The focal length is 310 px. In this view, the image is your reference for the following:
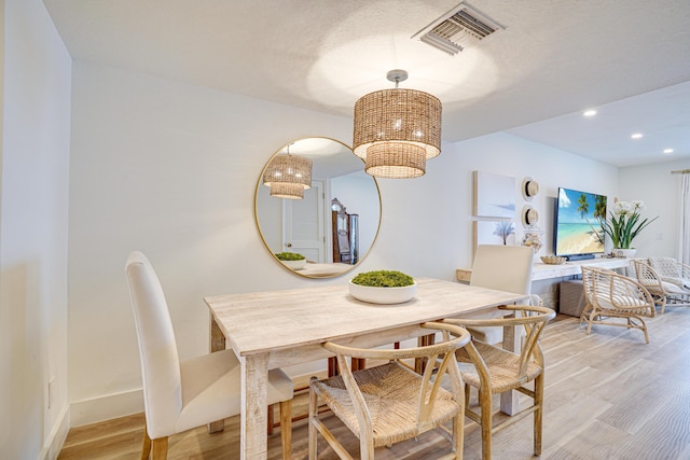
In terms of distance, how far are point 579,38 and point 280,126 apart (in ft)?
6.07

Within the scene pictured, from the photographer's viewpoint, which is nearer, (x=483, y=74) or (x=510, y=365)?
(x=510, y=365)

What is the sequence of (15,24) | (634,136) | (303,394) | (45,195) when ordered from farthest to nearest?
(634,136) > (303,394) > (45,195) > (15,24)

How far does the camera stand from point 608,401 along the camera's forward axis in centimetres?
214

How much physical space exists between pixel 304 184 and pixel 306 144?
12.4 inches

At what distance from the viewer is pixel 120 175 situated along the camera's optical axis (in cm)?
187

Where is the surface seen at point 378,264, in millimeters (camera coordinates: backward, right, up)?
(-2840, 312, -317)

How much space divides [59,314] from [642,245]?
8.12m

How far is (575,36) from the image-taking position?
150 cm

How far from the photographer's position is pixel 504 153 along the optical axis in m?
3.95

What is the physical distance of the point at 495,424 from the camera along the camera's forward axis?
1.84m

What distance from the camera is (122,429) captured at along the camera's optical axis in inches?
69.5

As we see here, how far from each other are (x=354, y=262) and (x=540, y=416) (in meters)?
1.58

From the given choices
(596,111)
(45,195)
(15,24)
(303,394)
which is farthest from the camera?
(596,111)

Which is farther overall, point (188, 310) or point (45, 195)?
point (188, 310)

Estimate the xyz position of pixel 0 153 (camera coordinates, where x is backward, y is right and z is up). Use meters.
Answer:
(-1.05, -1.17, 0.26)

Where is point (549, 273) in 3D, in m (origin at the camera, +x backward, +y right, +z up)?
(-3.71, 2.45, -0.52)

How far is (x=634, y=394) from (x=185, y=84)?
12.5 ft

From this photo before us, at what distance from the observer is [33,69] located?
51.0 inches

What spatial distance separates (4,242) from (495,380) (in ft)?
6.72

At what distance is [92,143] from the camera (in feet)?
5.91

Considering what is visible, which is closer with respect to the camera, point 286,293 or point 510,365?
point 510,365

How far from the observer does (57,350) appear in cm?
161
